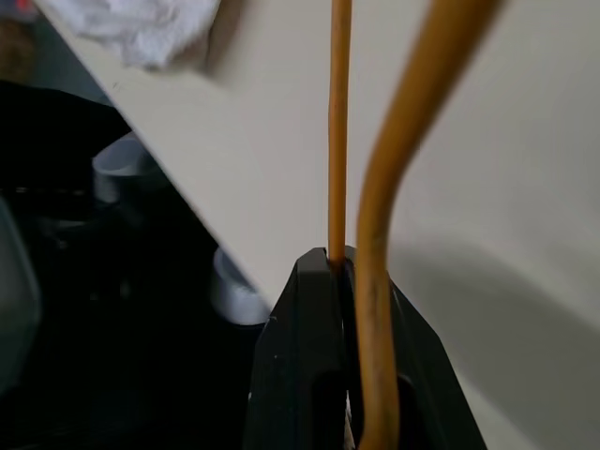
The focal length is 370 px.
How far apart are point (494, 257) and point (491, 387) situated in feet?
0.124

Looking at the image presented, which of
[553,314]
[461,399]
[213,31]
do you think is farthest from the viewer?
[213,31]

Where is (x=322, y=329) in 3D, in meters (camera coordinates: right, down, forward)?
(0.005, 0.019, 0.066)

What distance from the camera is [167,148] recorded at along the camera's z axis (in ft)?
0.656

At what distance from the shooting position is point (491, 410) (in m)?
0.105

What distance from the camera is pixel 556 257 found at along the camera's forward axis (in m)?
0.095

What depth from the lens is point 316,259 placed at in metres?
0.083

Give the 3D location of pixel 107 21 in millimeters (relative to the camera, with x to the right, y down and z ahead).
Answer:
(-107, -115, 207)

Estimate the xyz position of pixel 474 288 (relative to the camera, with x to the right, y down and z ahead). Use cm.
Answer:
(5.2, 1.9, 10.7)

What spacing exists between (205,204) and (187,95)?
56 millimetres

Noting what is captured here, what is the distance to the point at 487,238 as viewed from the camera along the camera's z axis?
104mm

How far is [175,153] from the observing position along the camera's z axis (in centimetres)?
19.5

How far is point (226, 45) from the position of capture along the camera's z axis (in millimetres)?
167

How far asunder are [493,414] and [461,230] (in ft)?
0.177

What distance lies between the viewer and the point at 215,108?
17.4cm

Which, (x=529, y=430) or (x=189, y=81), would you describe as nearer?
(x=529, y=430)

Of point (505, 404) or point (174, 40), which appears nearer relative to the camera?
point (505, 404)

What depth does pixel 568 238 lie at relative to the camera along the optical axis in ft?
0.306

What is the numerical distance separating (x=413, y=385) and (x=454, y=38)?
6.8 cm

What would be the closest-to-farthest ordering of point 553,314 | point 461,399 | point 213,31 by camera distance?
point 461,399, point 553,314, point 213,31

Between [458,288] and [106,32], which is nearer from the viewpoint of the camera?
[458,288]

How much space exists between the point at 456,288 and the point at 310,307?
6.1 cm

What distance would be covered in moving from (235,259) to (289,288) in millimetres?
98
